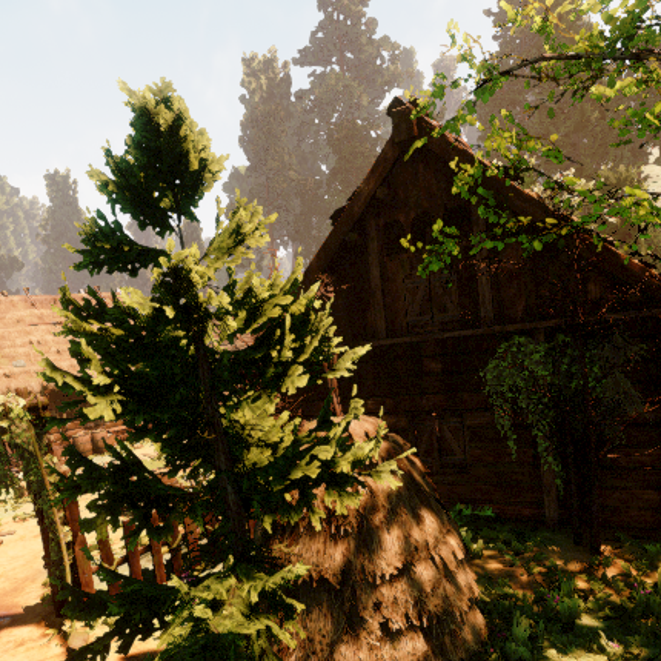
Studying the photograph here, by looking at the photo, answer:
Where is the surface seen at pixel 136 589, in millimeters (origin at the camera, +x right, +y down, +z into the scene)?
(-2040, 2719, 4706)

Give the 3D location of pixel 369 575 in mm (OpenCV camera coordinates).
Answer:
(444, 2840, 5440)

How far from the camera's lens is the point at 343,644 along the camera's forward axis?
531cm

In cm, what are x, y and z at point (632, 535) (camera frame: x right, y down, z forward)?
(507, 352, 848)

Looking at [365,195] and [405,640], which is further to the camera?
[365,195]

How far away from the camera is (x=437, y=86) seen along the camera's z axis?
7830mm

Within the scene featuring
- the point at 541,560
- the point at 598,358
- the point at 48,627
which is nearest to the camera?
the point at 48,627

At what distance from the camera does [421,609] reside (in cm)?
551

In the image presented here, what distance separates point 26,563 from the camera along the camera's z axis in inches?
387

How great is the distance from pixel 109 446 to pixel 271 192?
76.6 metres

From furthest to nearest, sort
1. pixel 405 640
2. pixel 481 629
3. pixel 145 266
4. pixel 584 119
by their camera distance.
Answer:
pixel 584 119
pixel 481 629
pixel 405 640
pixel 145 266

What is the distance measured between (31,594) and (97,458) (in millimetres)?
12352

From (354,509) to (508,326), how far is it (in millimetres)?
5057

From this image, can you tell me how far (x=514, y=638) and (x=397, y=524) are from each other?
2.22 metres

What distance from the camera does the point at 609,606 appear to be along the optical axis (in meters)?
6.74

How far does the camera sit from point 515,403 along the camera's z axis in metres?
9.37

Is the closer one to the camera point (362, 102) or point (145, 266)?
point (145, 266)

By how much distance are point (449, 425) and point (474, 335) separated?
6.02 ft

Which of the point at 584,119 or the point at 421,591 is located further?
the point at 584,119

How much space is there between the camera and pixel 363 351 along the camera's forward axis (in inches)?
182

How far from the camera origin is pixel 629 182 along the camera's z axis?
42399mm

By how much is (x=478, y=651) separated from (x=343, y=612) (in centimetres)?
191

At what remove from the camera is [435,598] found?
564 cm
